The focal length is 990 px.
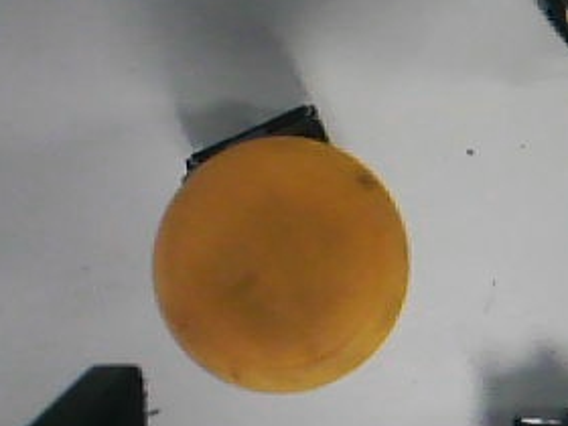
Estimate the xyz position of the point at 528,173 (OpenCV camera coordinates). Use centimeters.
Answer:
(5.6, -0.9, 22.4)

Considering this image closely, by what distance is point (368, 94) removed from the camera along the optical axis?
0.732 feet

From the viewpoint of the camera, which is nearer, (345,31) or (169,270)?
(169,270)

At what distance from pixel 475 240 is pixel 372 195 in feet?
0.28

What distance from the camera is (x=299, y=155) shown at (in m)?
0.15

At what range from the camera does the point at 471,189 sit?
22.6 cm

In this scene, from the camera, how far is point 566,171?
224 mm

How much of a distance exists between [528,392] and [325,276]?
104 mm

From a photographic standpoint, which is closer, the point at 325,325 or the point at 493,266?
the point at 325,325

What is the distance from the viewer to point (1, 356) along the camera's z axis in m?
0.24

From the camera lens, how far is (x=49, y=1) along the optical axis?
0.22 metres

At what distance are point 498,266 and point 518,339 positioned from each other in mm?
18

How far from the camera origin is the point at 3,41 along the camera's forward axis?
225 millimetres

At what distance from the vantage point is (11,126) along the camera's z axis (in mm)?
228

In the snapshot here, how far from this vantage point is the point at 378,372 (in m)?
0.23

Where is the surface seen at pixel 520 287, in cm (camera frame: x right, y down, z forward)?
(5.5, 1.7, 22.9)

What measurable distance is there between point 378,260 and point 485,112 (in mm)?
85

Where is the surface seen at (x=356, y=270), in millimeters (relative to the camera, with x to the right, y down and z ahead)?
(11, 9, 149)

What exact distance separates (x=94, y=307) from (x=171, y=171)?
1.40 inches

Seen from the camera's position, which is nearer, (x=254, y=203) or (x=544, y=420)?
(x=254, y=203)

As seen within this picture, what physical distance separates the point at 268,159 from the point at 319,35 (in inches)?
3.15
